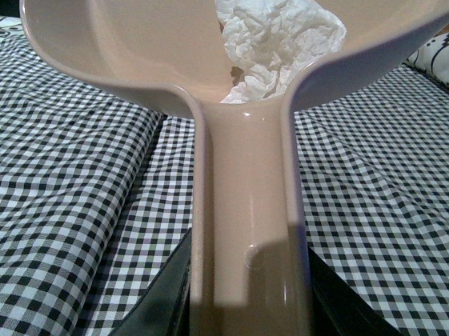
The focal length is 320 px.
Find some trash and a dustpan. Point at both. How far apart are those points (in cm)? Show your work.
Trash: at (276, 40), depth ≈ 14.6 cm
Dustpan: at (157, 40), depth ≈ 19.0 cm
Gap in the image plane ≈ 6.5 cm
Depth gap = 19.0 - 14.6 = 4.4 cm
Distance = sqrt(gap in the image plane^2 + depth gap^2) = sqrt(6.5^2 + 4.4^2) = 7.8 cm
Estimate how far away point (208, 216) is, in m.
0.084
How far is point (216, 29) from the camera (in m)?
0.176
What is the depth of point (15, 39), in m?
0.877
